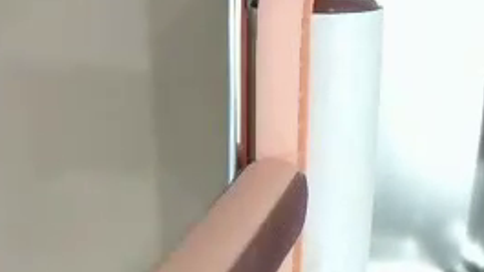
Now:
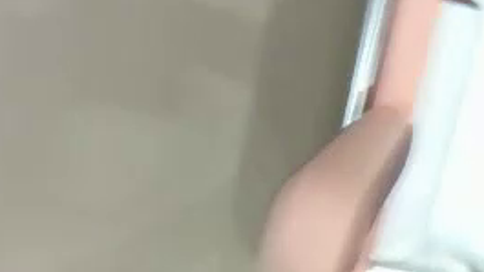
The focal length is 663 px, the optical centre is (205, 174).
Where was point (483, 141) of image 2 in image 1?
[427, 136]
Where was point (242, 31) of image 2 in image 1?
[129, 79]
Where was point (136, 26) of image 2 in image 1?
[20, 98]
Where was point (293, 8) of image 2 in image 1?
[177, 41]
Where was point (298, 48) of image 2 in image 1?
[194, 83]
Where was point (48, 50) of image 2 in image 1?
out of view
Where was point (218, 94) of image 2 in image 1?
[121, 149]
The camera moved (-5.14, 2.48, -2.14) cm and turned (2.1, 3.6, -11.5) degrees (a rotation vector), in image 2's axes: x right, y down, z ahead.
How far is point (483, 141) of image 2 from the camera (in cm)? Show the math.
Match in image 1: (427, 136)
Lens distortion: too large to triangulate
Estimated depth ≈ 27.5 cm
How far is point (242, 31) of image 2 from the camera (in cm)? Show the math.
Match in image 1: (129, 79)
Lens distortion: small
Corrected for the turn = (129, 79) rotated by (-2.1, -3.6, 11.5) degrees = (105, 85)
Disparity in x = 105 - 242 = -137 px
Pixels from centre = 105 - 205 = -100 px
Depth = (focal length · move right - pixels from centre · move ahead) / disparity = (663 · (-5.14) - (-100) · (-2.14)) / (-137) = (-3407.82 - 214) / (-137) = -3621.82 / (-137) = 26.4 cm
